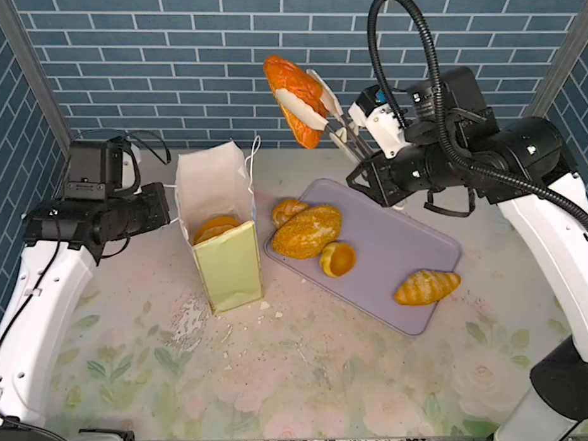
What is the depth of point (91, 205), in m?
0.528
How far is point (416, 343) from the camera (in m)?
0.908
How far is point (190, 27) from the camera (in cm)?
101.2
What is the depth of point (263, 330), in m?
0.925
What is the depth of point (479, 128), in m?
0.486
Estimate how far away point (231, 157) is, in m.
0.914
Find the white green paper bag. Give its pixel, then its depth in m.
(215, 182), 0.932 m
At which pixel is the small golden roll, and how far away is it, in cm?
(283, 212), 104.3 cm
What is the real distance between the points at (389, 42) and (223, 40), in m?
0.371
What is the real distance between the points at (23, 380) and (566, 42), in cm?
117.4
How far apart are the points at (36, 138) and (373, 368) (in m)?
0.921
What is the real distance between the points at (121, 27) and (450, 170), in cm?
79.6
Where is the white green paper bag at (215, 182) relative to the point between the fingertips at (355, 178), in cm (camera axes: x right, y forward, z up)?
-23.9, 24.7, 0.0
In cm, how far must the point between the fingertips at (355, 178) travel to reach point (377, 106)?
13.5
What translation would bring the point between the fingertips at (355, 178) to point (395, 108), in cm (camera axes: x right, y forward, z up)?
3.1, -10.9, 8.3
